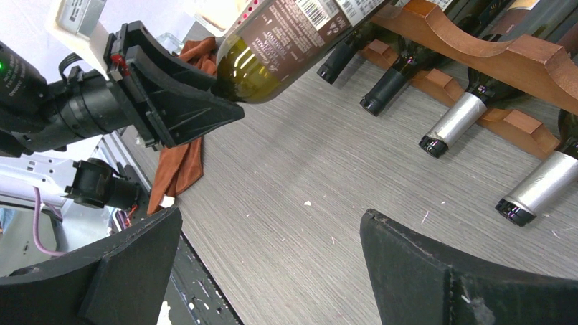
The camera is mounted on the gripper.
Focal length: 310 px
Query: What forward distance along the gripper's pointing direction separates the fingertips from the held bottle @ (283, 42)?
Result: 17.7 cm.
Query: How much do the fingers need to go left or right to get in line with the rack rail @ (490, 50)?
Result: 16.8 cm to the right.
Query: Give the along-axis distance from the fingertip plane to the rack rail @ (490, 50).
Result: 14.1 cm.
